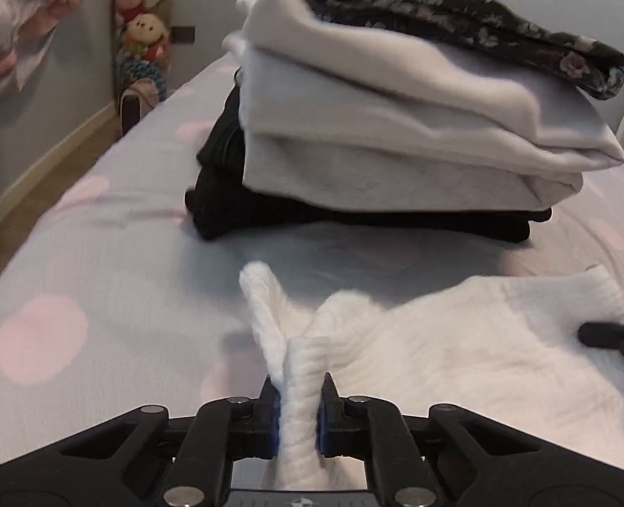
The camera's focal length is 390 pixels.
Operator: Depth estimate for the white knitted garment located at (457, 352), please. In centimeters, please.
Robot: The camera is 17.1 cm from the white knitted garment located at (457, 352).
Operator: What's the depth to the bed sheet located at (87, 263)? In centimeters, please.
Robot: Depth: 25.8 cm.
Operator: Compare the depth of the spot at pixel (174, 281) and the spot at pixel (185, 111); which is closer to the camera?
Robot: The spot at pixel (174, 281) is the nearer one.
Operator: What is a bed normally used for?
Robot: It is normally used for sleeping or resting.
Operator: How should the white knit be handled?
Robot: Grip it gently and avoid pulling hard, so the knit doesn't stretch or snag.
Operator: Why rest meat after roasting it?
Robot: Resting helps the meat keep more of its juices when it is cut.
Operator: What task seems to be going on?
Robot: Folding and stacking clothes
